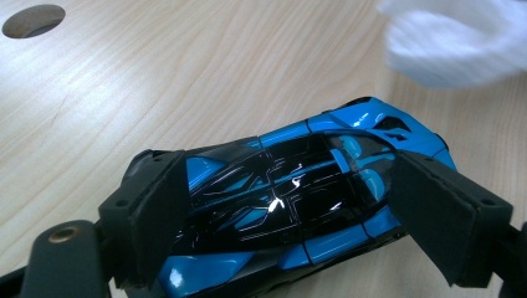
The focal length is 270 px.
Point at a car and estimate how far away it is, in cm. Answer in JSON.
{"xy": [290, 186], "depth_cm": 10.6}
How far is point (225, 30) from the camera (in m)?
0.213
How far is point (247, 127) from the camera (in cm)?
16.2
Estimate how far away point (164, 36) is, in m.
0.211
